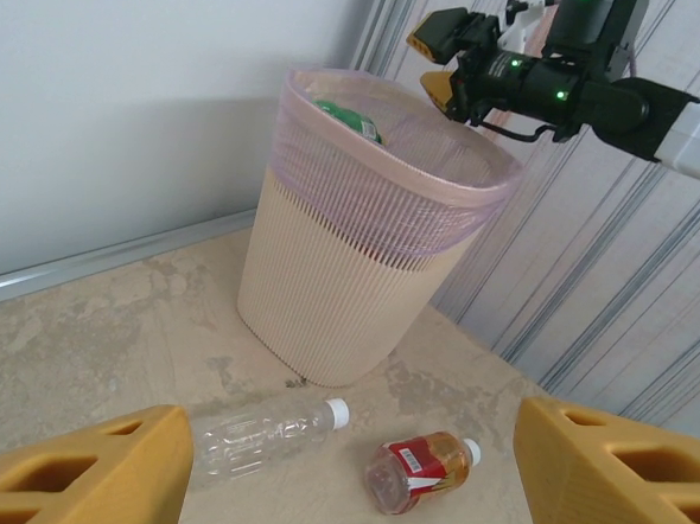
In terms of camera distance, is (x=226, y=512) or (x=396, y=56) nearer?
(x=226, y=512)

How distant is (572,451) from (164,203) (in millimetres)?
746

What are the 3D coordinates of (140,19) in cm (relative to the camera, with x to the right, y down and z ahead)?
(-24.3, -28.2, 52.4)

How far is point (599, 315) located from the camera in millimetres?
713

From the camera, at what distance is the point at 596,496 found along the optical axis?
0.06 metres

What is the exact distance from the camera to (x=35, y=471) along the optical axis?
2.84 inches

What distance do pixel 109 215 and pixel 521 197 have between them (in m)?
0.62

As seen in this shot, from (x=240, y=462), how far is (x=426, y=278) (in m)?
0.25

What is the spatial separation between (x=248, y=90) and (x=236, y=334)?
0.39 meters

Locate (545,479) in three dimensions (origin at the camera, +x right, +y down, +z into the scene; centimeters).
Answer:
(3.3, 3.7, 7.9)

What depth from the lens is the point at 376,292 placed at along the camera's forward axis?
45.1 cm

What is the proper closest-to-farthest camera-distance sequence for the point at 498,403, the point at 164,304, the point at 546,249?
the point at 164,304, the point at 498,403, the point at 546,249

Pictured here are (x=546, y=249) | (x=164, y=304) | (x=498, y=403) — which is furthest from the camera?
(x=546, y=249)

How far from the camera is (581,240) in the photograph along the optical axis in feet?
2.29

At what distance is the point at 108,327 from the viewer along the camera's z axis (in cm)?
51.1

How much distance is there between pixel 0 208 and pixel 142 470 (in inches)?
23.52

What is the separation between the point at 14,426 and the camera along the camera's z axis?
0.40 m

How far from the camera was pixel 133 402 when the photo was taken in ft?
1.49

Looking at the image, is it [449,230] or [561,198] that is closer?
[449,230]

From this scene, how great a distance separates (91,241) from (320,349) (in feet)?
1.29

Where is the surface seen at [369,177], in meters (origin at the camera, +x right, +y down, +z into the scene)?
(0.017, -0.073, 0.395)

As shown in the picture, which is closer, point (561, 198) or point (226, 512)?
point (226, 512)

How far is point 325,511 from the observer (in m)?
0.44
